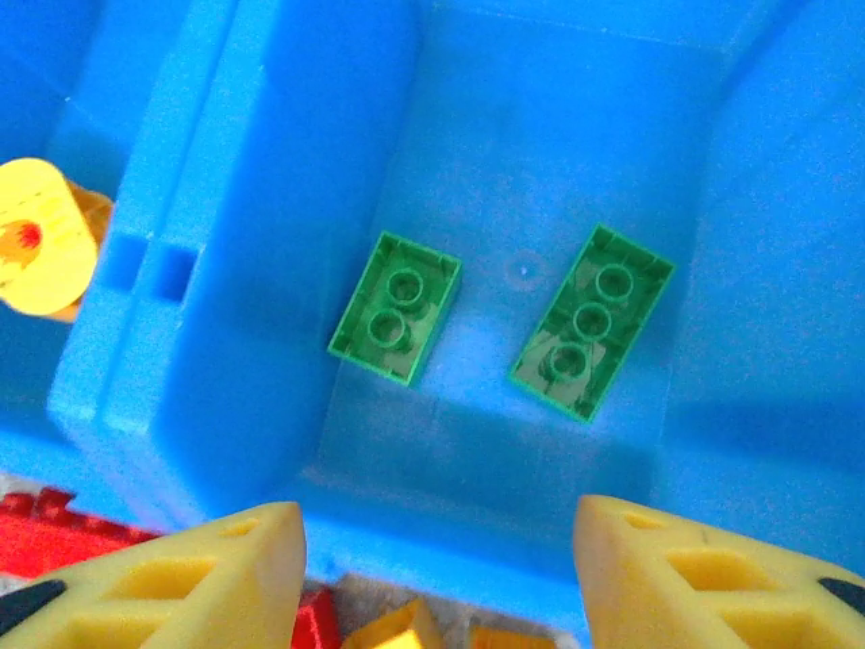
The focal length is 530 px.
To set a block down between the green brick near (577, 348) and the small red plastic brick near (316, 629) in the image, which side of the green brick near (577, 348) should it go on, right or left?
left

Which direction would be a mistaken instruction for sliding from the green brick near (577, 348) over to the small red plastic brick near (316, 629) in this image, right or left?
right

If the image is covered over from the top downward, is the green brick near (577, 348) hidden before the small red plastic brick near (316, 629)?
yes

